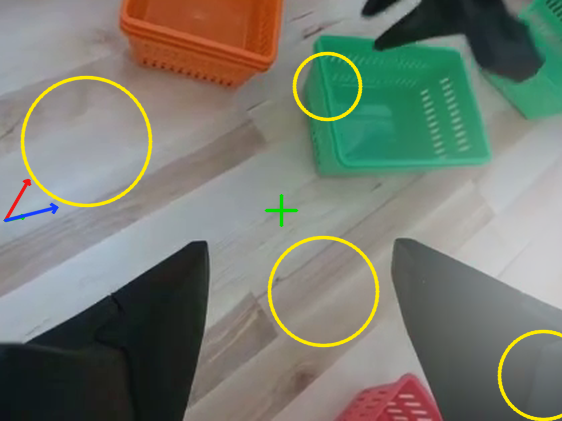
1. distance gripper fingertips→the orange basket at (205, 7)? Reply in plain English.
Roughly 33.4 cm.
